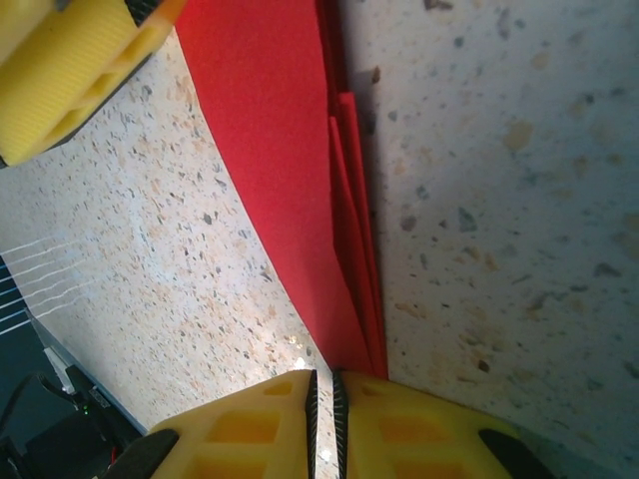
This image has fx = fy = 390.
Prompt: What's the depth to pixel (453, 261) (millimeters)? A rough figure will do.
Response: 61

Prompt: Which is farther away in this picture, pixel (290, 324) or pixel (225, 414)?
Response: pixel (290, 324)

Prompt: is pixel (374, 167) nearer to camera compared to pixel (232, 363)
Return a boolean.
Response: true

Prompt: How far is pixel (369, 64) from me, looking through this camera (millimeters)? A rough figure will do.
Response: 57

Prompt: What's the camera's distance to pixel (196, 43) (millimeters)? A rough figure will do.
Response: 76

